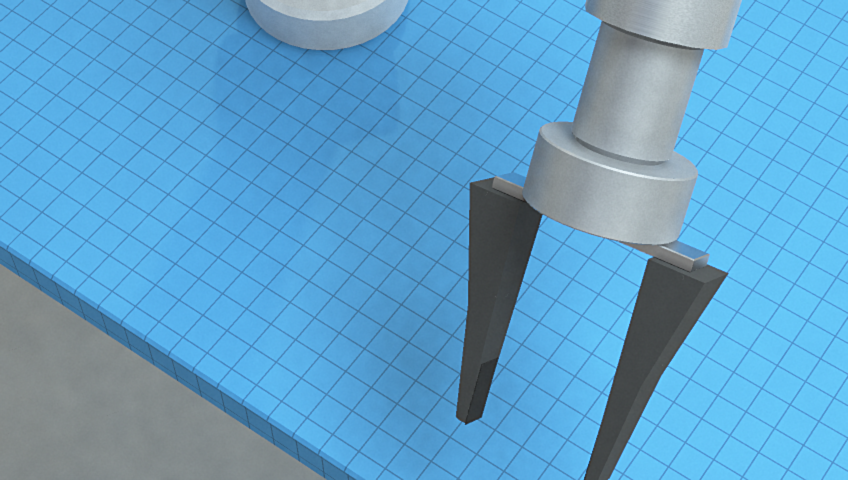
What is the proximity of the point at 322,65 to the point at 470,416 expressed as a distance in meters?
0.323

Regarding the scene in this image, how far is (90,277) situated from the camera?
92.0 cm

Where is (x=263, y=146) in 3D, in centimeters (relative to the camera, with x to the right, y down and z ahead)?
(-9.4, -5.5, 96.9)

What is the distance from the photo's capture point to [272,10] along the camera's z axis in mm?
988

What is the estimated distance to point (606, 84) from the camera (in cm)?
67.3

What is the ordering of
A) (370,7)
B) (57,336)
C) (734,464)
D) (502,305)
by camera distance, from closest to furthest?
(502,305), (734,464), (370,7), (57,336)

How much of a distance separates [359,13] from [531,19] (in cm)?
11.1

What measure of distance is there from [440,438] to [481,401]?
113 millimetres

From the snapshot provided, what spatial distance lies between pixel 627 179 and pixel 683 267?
4.6 cm

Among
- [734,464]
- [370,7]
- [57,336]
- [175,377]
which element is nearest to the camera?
[734,464]

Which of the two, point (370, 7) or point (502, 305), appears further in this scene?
point (370, 7)

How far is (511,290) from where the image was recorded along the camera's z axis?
739 mm

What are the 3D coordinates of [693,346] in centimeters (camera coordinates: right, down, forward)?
(14.5, 5.7, 89.3)

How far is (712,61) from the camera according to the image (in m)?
1.002

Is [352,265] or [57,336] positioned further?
[57,336]

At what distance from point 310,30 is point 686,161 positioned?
348 millimetres

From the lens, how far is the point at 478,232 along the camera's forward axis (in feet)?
2.388

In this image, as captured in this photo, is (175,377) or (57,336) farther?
(57,336)

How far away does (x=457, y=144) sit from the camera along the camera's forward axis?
969 mm

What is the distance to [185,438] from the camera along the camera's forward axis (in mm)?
1896

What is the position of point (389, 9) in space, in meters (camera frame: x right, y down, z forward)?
(-0.021, -0.139, 1.001)

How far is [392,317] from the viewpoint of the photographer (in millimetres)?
905

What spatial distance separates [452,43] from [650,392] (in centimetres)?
36.0
